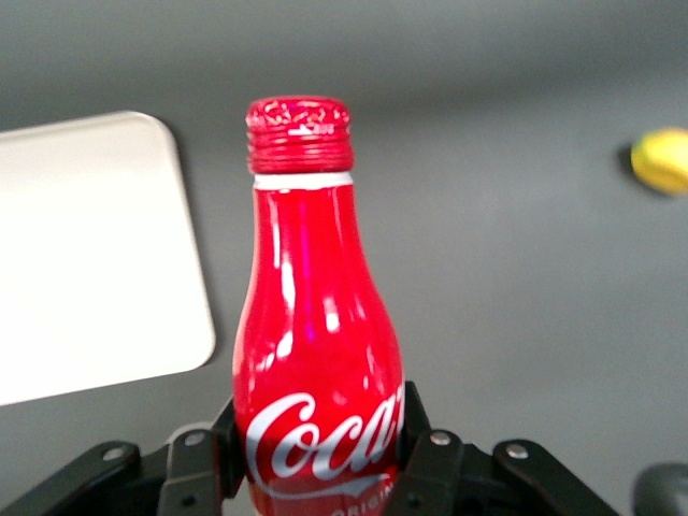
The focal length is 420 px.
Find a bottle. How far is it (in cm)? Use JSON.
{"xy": [318, 375], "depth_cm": 10.0}
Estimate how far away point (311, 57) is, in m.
0.413
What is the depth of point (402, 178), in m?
0.431
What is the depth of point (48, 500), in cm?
8.4
